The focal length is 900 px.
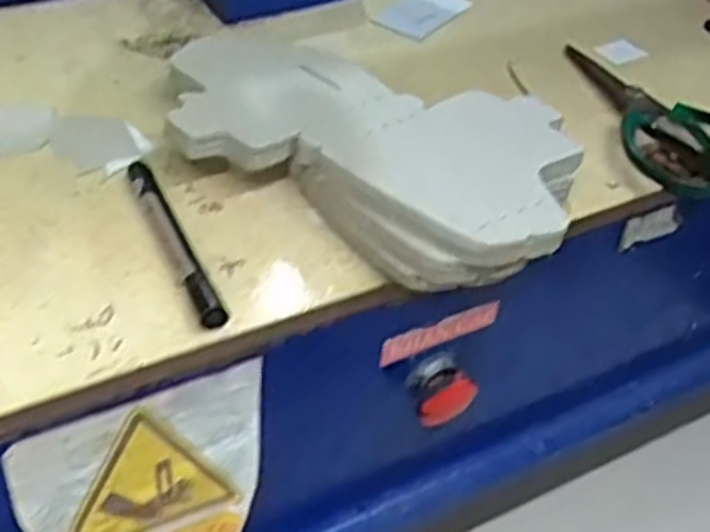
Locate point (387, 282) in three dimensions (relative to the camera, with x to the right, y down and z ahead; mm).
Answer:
(18, 9, 483)

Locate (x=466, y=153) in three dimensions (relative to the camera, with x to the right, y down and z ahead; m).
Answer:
(0.062, -0.063, 0.501)

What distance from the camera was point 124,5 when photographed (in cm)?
72.3

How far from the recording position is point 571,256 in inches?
20.95

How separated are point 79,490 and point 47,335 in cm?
7.8

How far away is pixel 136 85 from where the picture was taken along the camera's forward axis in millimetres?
627

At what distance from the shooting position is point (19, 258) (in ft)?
1.610

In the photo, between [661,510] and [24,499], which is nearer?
[24,499]

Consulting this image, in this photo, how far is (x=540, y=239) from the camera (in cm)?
45.6

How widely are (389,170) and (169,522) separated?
0.751 feet

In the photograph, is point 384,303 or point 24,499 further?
point 384,303

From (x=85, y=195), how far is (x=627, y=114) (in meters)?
0.362

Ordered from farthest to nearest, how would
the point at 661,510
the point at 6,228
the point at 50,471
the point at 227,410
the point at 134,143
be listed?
1. the point at 661,510
2. the point at 134,143
3. the point at 6,228
4. the point at 227,410
5. the point at 50,471

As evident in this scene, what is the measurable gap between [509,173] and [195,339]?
0.194 m

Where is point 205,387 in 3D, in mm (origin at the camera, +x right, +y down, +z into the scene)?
(-73, 59, 435)

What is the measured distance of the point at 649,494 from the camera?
78.2 centimetres

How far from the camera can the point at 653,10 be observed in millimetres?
829

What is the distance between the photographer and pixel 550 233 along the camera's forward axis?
0.462 meters

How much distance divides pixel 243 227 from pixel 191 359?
117 millimetres

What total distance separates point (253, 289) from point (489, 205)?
0.433ft

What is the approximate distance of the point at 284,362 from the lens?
17.99 inches

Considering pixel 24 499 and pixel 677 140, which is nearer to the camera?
pixel 24 499

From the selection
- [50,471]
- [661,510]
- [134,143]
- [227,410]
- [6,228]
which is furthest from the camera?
[661,510]
